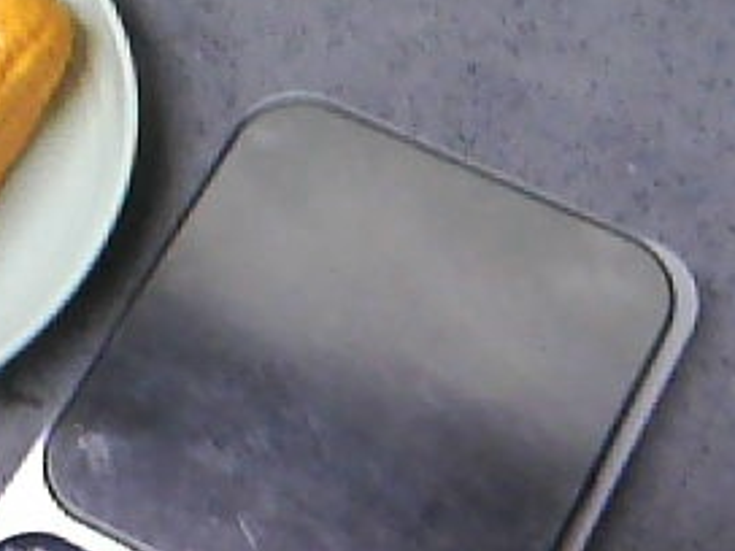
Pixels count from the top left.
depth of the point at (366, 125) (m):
0.39
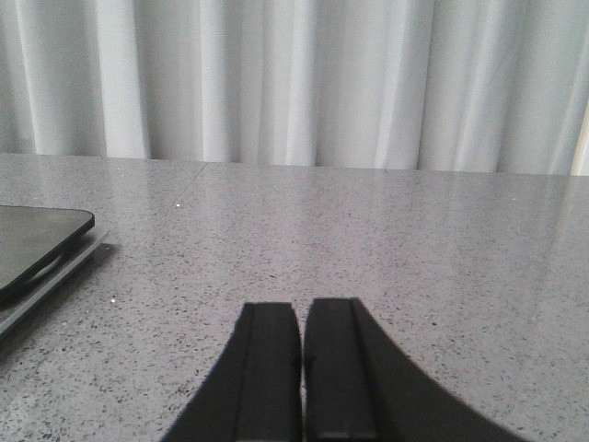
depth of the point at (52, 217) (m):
0.37
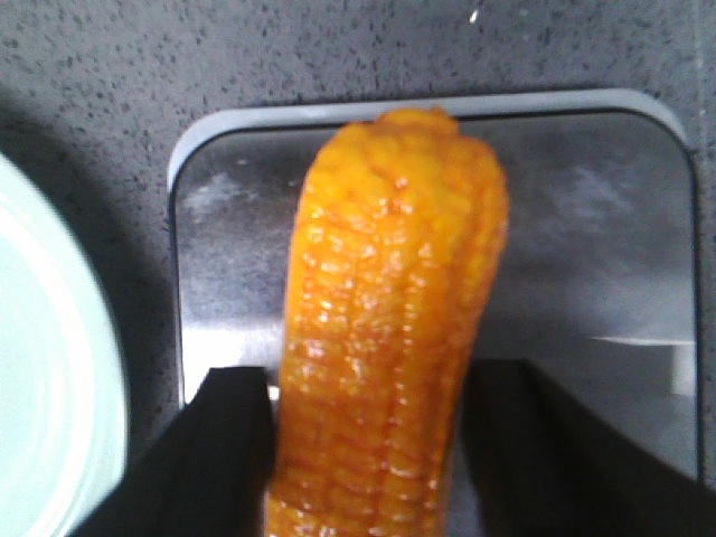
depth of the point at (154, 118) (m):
0.18
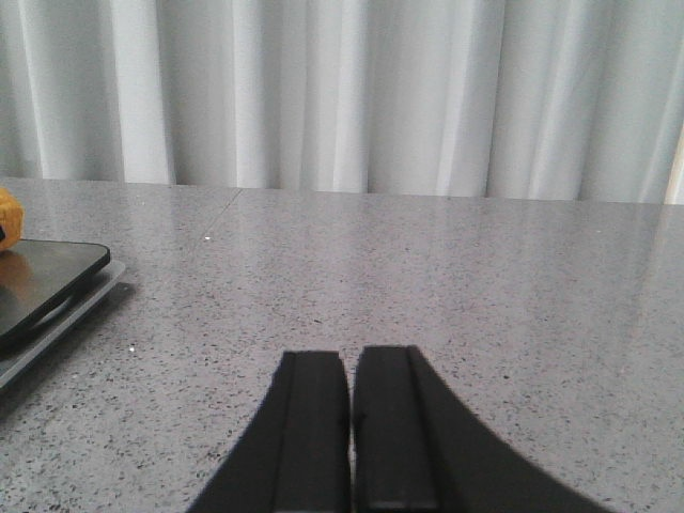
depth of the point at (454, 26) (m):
0.64
